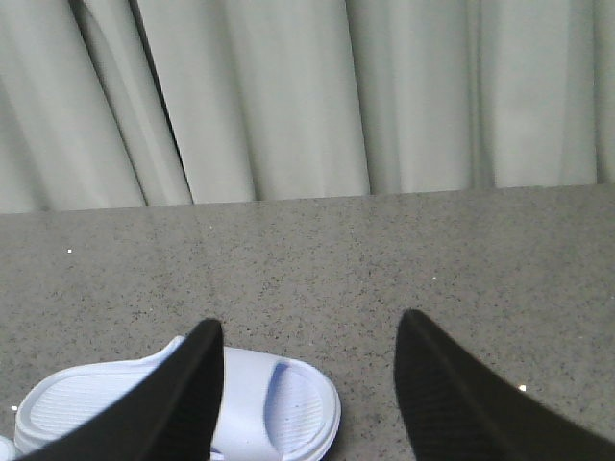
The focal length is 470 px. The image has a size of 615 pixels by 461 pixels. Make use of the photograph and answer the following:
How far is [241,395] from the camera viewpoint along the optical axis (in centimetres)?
31.9

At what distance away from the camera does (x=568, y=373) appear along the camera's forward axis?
358mm

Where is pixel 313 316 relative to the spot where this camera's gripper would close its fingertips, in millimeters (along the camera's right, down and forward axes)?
(2, 60, 331)

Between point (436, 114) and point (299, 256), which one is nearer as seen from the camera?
point (299, 256)

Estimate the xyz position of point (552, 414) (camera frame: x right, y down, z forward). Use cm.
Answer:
(3.6, 2.9, 7.1)

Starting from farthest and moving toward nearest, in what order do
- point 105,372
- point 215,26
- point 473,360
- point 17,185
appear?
point 17,185
point 215,26
point 105,372
point 473,360

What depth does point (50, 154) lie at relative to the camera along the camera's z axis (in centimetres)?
71.8

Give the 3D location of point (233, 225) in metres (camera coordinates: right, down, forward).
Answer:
(-0.105, 0.006, 0.629)

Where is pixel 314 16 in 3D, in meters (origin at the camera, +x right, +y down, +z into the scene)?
(0.004, -0.240, 0.557)

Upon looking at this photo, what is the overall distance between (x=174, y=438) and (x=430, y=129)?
0.586 meters

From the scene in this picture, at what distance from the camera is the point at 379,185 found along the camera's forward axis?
0.674 m

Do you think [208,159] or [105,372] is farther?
[208,159]

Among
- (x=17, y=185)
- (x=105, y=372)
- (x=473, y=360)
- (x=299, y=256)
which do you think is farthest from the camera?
(x=17, y=185)

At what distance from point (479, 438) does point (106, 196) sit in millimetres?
738

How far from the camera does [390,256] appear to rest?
1.706ft

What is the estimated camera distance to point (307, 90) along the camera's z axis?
608 millimetres

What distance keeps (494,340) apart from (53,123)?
25.43 inches

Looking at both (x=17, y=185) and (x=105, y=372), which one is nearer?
(x=105, y=372)

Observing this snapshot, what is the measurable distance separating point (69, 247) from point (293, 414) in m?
0.437

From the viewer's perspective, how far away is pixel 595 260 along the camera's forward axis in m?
0.473

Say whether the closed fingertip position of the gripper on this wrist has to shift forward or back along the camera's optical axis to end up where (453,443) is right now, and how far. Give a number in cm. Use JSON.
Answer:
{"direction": "back", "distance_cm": 4.0}

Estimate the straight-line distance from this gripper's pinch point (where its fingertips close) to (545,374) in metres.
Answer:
0.312

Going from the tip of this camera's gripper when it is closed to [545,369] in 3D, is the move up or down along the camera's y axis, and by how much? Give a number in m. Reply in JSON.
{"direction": "down", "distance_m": 0.082}

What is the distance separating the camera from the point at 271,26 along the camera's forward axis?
23.49 inches

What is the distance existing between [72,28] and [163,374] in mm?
662

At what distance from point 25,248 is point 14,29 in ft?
0.961

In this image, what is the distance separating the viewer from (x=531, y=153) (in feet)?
2.009
